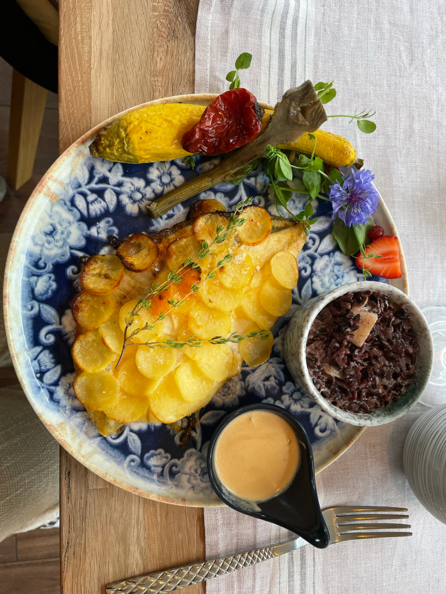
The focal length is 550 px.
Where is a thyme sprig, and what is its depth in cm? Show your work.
Location: (179, 275)
Opposite edges: (116, 366), (252, 199)
Span in pixels = √((252 − 116)² + (366 − 199)²) = 215 px
Real span ≈ 13.9 cm
Distance = focal length × real span / span in pixels = 550 × 13.9 / 215 = 35.6 cm
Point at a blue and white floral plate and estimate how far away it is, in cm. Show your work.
Location: (51, 323)
Opposite edges: (46, 175), (316, 469)
Span in pixels = √((316 − 46)² + (469 − 175)²) = 399 px
Real span ≈ 26.8 cm
Distance = focal length × real span / span in pixels = 550 × 26.8 / 399 = 36.9 cm
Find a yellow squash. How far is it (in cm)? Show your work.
Location: (180, 119)
Opposite edges: (99, 133), (352, 146)
Span in pixels = √((352 − 99)² + (146 − 133)²) = 253 px
Real span ≈ 16.3 cm
Distance = focal length × real span / span in pixels = 550 × 16.3 / 253 = 35.4 cm
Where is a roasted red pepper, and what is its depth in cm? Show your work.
Location: (225, 124)
Opposite edges: (187, 151), (256, 102)
Span in pixels = √((256 − 187)² + (151 − 102)²) = 85 px
Real span ≈ 5.5 cm
Distance = focal length × real span / span in pixels = 550 × 5.5 / 85 = 35.6 cm
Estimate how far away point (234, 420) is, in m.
0.358
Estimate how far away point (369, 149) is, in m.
0.420
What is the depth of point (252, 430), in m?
0.360
